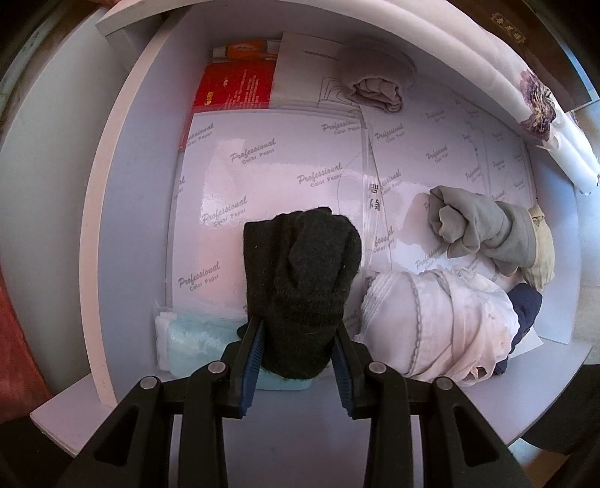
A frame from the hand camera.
farther from lens, the point at (261,242) or the point at (156,206): point at (156,206)
range to the point at (496,231) (cm): 17.0
viewer distance to the point at (165,341) (cm): 17.3
Euclidean the point at (343,92)–the point at (120,270) (cm): 23.5
